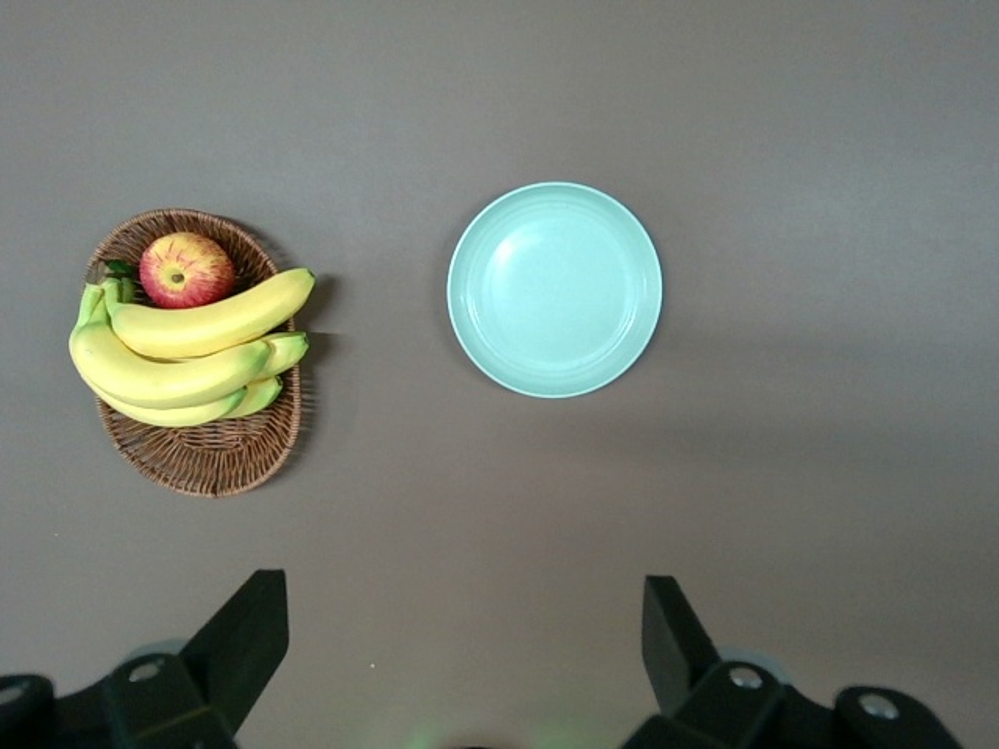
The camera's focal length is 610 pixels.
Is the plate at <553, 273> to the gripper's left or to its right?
Right, as far as I can tell.
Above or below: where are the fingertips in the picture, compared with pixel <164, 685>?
The fingertips appear above pixel <164, 685> in the picture.
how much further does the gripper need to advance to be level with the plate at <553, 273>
Looks like 0.427 metres.
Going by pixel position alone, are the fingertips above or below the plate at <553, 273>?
The fingertips appear below the plate at <553, 273> in the image.
